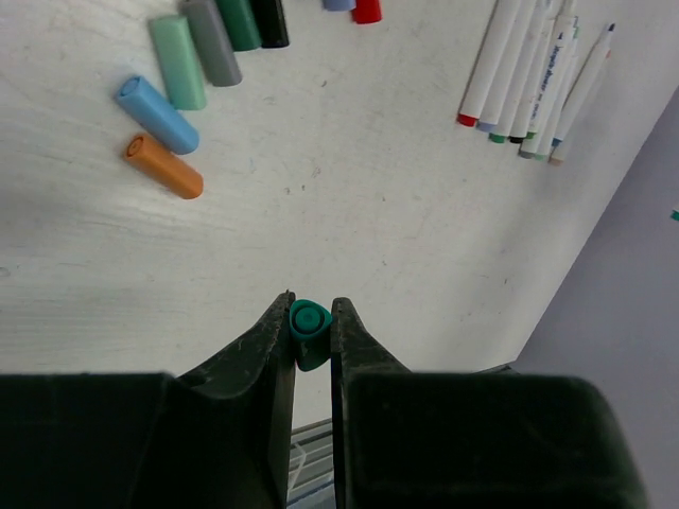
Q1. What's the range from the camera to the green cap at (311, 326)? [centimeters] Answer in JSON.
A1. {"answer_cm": 11.9}

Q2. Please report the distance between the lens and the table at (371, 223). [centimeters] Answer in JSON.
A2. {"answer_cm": 28.0}

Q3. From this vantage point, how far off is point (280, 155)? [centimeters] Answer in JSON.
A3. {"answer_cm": 20.4}

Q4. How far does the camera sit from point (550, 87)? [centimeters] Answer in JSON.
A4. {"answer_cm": 33.7}

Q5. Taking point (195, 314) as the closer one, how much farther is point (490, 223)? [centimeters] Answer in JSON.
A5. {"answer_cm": 19.1}

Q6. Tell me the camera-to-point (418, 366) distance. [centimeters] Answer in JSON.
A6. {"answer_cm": 45.9}

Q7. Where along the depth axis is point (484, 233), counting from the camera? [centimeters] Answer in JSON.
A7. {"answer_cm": 41.0}

